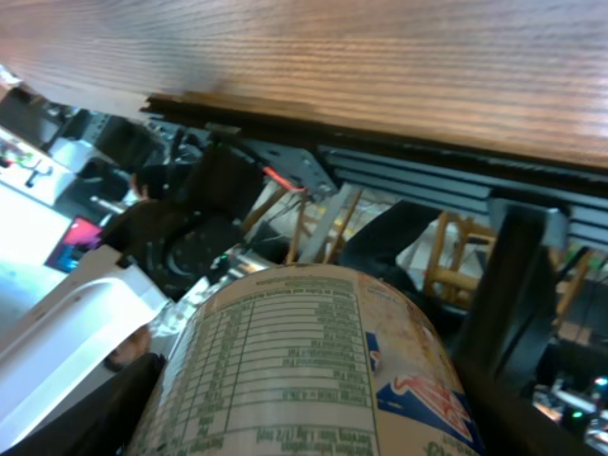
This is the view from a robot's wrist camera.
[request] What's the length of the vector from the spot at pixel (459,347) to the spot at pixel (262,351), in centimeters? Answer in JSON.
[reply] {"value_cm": 19.5}
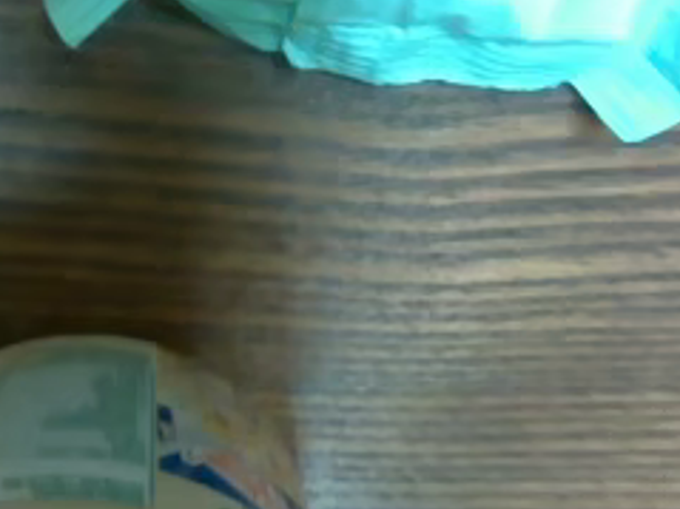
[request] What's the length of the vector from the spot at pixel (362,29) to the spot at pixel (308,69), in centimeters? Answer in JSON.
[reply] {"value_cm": 1.3}
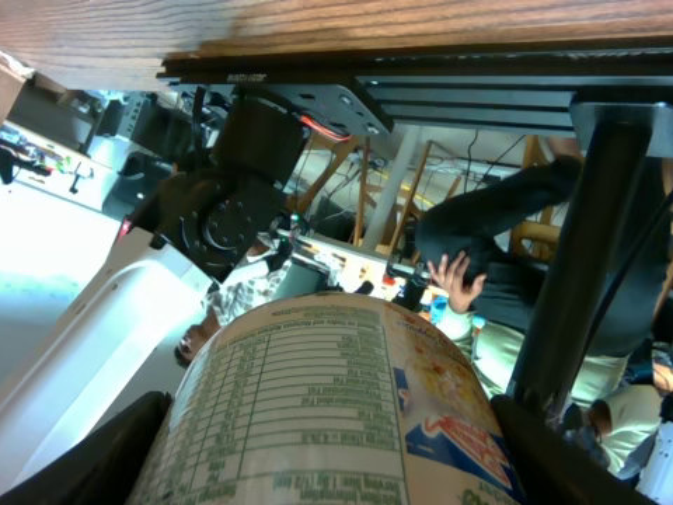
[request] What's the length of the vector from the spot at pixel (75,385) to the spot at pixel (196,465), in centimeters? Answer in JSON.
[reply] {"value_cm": 28.4}
